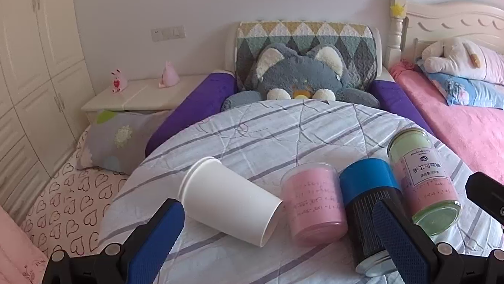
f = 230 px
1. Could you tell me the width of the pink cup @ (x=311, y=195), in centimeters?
5.6 cm
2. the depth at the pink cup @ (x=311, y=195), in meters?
0.210 m
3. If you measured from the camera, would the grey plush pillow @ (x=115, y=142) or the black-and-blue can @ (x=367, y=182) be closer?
the black-and-blue can
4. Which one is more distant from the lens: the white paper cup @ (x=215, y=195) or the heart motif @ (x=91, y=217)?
the heart motif
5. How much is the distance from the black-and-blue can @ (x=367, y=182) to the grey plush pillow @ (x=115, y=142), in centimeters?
109.6 cm
